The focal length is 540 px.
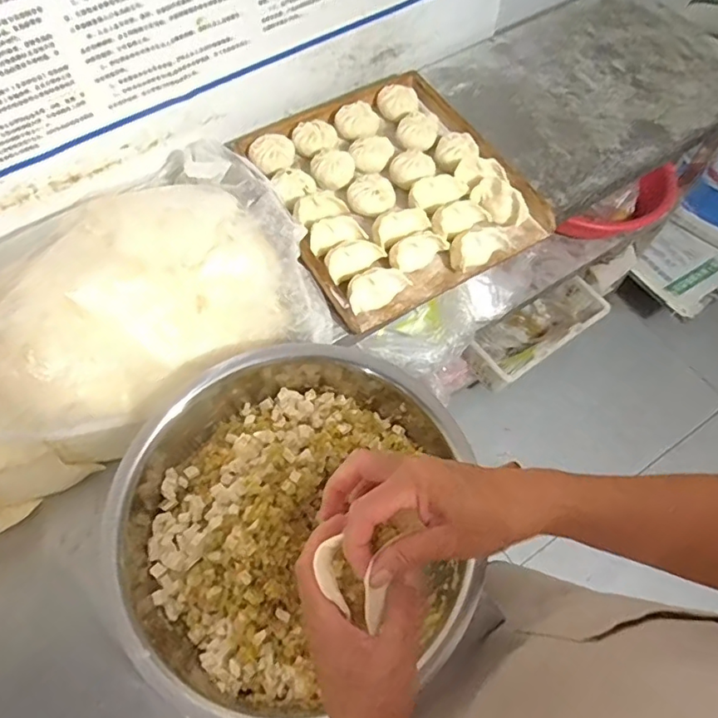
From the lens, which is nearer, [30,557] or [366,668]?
[366,668]

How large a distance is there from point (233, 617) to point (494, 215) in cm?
64.7

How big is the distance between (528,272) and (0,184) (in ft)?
3.285

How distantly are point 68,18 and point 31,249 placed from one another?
11.67 inches

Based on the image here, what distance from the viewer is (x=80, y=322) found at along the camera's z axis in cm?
61.7

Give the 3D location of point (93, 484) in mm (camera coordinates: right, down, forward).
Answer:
(-344, 162, 695)

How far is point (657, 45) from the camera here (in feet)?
3.526

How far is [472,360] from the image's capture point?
141.9 centimetres

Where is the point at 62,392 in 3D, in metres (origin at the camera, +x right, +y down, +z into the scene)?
(-0.326, 0.037, 0.589)

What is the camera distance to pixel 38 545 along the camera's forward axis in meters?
0.663

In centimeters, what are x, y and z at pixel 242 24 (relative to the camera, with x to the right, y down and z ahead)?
(-16.7, -48.0, 76.9)

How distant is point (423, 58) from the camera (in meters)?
1.026

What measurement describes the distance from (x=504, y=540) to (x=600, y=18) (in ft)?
3.915

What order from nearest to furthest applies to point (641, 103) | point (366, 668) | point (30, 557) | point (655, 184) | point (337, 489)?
point (366, 668)
point (337, 489)
point (30, 557)
point (641, 103)
point (655, 184)

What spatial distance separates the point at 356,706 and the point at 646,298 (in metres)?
1.719

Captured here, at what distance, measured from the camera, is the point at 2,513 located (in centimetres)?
65.1

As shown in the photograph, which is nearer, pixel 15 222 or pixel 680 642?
pixel 680 642

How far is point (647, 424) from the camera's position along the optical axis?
1622 mm

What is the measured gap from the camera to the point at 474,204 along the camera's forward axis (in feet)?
2.573

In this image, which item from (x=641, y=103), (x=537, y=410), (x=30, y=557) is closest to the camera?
(x=30, y=557)

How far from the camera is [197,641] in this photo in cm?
56.0

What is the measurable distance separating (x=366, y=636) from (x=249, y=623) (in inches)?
9.04
